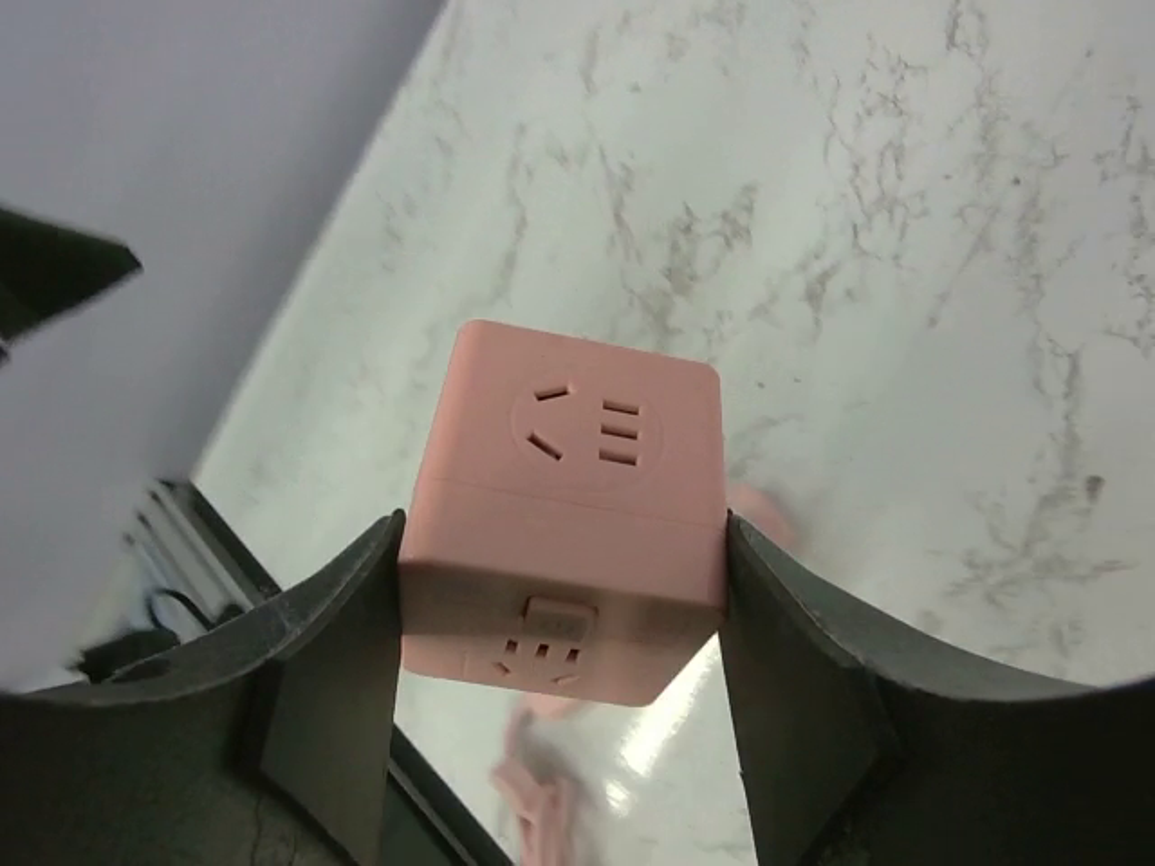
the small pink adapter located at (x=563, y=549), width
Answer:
approximately 5.8cm
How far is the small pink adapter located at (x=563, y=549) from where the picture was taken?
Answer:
approximately 12.5cm
